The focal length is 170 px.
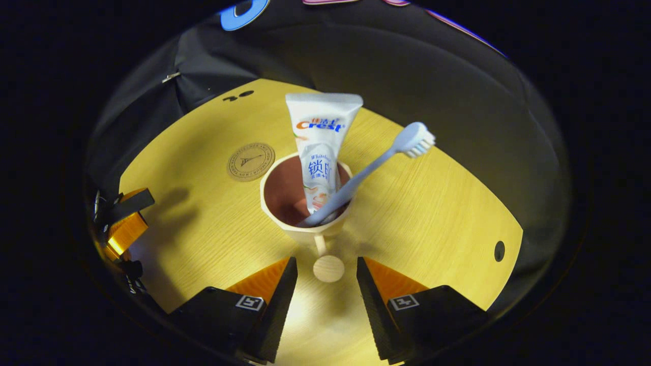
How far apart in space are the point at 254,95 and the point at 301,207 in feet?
1.55

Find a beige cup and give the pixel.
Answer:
[290,226]

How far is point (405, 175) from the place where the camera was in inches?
9.63

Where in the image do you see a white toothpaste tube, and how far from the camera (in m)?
[320,147], 0.107 m

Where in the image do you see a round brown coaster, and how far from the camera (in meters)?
(250,161), 0.257 meters

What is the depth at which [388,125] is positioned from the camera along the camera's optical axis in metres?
0.32

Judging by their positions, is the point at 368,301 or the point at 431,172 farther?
the point at 431,172

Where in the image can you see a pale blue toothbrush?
[376,162]

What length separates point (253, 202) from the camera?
21.5 centimetres

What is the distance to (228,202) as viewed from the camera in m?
0.21

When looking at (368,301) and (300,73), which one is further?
(300,73)

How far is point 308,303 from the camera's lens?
0.470 feet

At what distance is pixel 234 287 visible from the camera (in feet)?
0.25

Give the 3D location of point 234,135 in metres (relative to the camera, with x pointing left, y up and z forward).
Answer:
(0.198, 0.127, 0.298)

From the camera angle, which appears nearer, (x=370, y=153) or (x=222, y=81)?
(x=370, y=153)

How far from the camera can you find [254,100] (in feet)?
1.28

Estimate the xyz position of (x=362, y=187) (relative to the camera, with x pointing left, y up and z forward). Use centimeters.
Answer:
(-5.2, 0.0, 23.2)

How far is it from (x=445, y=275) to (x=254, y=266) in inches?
10.24

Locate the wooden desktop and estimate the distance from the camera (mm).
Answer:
[432,213], 207 mm

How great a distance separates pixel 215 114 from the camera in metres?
0.36

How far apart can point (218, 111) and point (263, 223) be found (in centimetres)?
44.3

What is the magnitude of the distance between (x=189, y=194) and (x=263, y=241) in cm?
18.0
